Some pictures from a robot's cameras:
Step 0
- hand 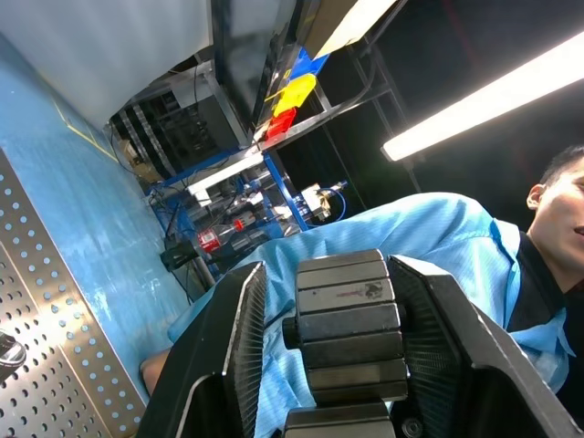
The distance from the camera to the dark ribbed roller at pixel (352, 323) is 0.085m.
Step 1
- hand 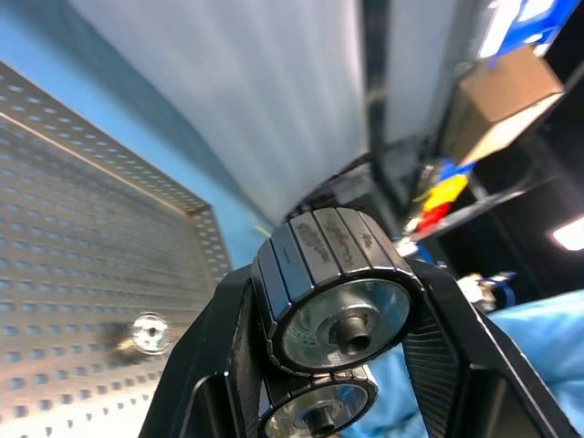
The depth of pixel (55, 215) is 0.276m.
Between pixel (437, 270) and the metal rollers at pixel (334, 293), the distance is 0.027m.
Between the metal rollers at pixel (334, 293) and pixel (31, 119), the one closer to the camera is the metal rollers at pixel (334, 293).
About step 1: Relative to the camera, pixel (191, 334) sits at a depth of 0.069m.
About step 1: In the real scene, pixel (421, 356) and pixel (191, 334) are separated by 0.051m, point to point.
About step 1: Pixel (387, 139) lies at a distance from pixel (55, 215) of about 0.871m.
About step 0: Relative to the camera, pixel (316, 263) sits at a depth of 0.098m.
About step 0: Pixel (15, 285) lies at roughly 0.314m from the camera.
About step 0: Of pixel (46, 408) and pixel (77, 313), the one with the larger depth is pixel (77, 313).
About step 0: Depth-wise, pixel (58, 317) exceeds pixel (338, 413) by 0.259m.
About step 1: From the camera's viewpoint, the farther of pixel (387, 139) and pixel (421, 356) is pixel (387, 139).
